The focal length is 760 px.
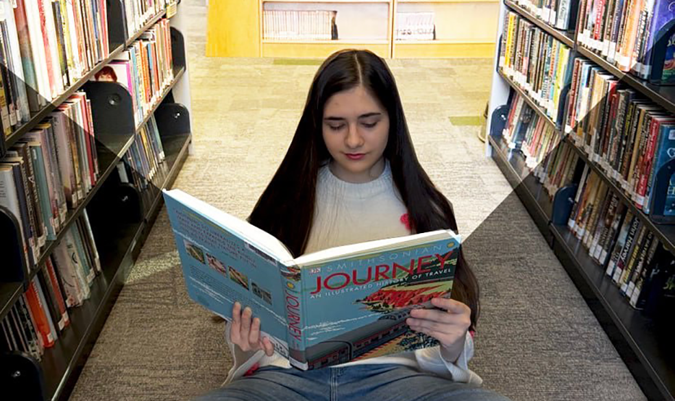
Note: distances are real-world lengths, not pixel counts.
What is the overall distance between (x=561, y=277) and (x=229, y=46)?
3818 millimetres

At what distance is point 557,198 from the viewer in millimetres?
2629

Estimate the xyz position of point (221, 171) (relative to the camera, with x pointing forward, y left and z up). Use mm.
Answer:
(3475, 533, 132)

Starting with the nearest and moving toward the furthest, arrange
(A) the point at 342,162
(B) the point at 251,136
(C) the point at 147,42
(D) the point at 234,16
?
(A) the point at 342,162 → (C) the point at 147,42 → (B) the point at 251,136 → (D) the point at 234,16

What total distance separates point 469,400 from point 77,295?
1.30 metres

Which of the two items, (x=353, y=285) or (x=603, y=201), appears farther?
(x=603, y=201)

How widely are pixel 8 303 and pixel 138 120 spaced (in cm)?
122

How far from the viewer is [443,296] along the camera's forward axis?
3.90 feet

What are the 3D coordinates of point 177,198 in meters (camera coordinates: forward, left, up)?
(1.18, 0.25, 0.00)

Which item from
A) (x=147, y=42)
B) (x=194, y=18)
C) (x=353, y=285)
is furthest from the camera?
(x=194, y=18)

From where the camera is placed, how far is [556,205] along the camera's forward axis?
104 inches

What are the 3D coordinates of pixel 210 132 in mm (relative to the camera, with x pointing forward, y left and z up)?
(4012, 670, 358)

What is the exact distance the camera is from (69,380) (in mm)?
1894

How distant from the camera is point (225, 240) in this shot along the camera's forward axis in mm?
1133

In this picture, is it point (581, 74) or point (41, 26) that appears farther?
point (581, 74)

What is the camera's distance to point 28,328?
5.91 ft

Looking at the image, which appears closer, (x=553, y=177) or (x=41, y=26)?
(x=41, y=26)

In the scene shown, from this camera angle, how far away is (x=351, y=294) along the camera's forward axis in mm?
1105

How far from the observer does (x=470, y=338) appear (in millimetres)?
1312

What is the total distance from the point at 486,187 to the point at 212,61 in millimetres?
2936

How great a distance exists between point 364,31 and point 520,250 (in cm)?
344

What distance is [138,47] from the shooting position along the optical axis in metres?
2.75

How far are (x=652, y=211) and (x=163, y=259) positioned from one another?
1.58m
